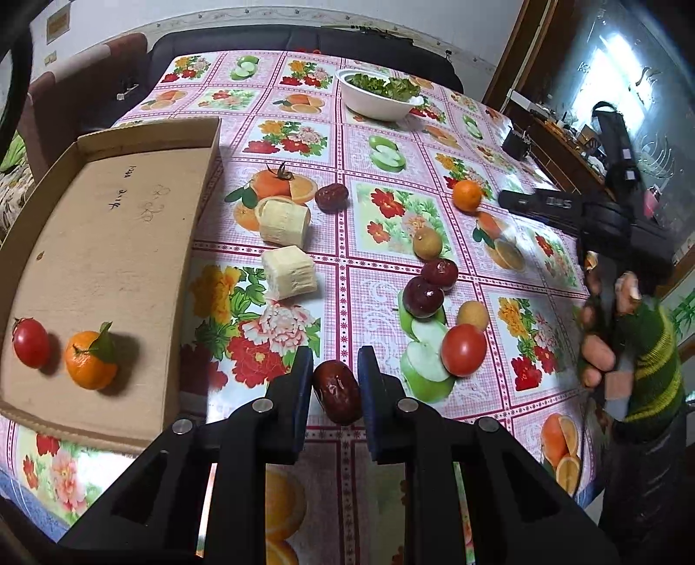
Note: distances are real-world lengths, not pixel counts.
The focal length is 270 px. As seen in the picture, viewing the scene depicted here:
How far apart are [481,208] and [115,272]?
387mm

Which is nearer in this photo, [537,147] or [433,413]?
[433,413]

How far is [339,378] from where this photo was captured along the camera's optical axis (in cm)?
11.3

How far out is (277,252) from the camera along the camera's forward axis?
164 millimetres

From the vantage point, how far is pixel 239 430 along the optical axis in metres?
0.067

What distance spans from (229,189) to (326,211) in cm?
9.2

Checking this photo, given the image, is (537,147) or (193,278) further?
(537,147)

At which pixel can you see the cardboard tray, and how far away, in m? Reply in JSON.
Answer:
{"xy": [109, 244], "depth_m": 0.157}

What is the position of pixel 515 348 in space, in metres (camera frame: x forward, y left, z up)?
(0.187, -0.156, -0.055)

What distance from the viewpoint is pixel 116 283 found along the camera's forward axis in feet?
0.470

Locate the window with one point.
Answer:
[608,83]

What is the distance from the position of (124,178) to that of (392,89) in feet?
1.307

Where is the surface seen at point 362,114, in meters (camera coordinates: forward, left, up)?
(0.360, -0.044, 0.268)

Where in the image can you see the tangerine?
(90, 359)

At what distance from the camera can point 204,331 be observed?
0.150 m

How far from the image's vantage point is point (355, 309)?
7.14 inches

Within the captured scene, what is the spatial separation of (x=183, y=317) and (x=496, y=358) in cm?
23.0

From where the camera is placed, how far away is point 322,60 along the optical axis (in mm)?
406

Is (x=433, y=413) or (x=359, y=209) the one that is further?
(x=359, y=209)

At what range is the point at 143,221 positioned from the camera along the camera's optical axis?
0.176 metres
